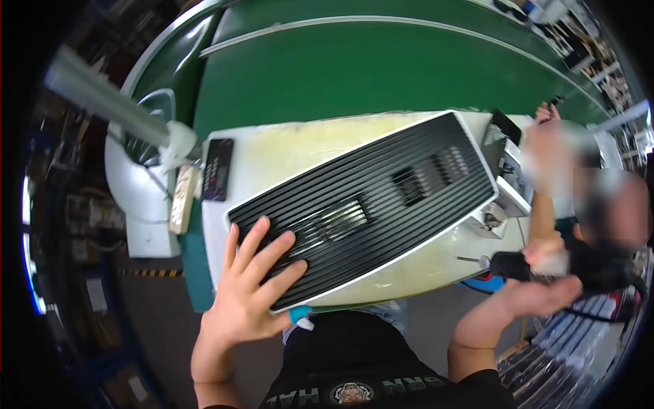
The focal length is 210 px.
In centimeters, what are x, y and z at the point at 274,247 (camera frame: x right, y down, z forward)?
(-7.0, 4.9, 20.5)

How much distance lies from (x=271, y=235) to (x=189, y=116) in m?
0.532

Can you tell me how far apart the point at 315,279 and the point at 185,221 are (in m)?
0.405

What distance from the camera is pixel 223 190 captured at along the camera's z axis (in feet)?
1.417

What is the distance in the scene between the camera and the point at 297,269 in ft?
0.679

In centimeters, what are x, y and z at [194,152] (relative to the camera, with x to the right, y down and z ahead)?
(-37.9, -12.4, 43.1)

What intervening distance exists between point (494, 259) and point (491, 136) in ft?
1.370

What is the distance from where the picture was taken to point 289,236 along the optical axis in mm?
215

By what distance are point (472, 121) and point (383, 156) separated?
37.8 cm

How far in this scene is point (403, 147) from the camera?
24.1 centimetres

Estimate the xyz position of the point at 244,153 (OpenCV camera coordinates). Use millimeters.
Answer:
(-224, -108, 440)

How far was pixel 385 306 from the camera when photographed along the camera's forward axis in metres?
0.487

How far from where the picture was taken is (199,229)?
42.8cm

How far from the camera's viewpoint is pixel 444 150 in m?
0.246

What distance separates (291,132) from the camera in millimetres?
449

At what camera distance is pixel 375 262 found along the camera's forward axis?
22.8 centimetres
